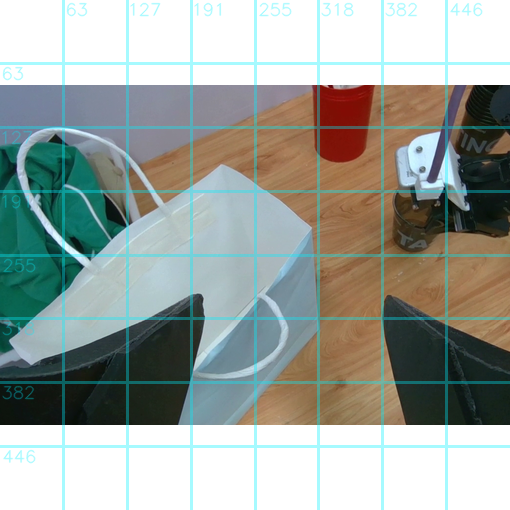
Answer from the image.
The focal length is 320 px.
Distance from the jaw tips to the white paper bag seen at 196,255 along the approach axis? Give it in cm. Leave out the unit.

14.5

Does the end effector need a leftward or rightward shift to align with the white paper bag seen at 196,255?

left

